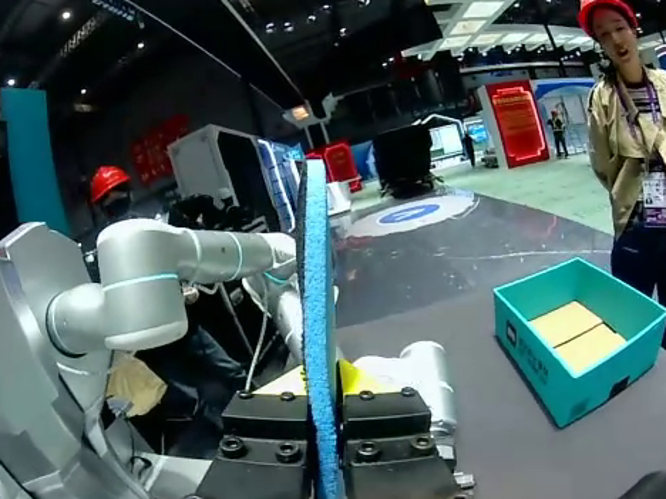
Q: Which sits further from the lens, the point at (131, 304) or the point at (110, 108)?
1: the point at (131, 304)
2: the point at (110, 108)
A: 2: the point at (110, 108)
Q: How much is the distance from the point at (423, 10) to the point at (110, 108)?
1: 14.6 ft
2: 26.3 ft
3: 47.2 ft
A: 2: 26.3 ft
Q: camera distance: the point at (423, 10) less than the point at (285, 137)?
1: Yes
2: No
A: 1: Yes
Q: I'm trying to figure out if the point at (231, 186) or the point at (495, 66) is closer to the camera. Which?
1: the point at (231, 186)
2: the point at (495, 66)
A: 1: the point at (231, 186)
Q: Estimate the distance between the camera and the point at (167, 390).
1: 3.5 ft
2: 5.7 ft
A: 2: 5.7 ft
Q: How far is the point at (131, 304) from the point at (231, 186)?
1: 16.6 ft
2: 29.2 ft
A: 1: 16.6 ft
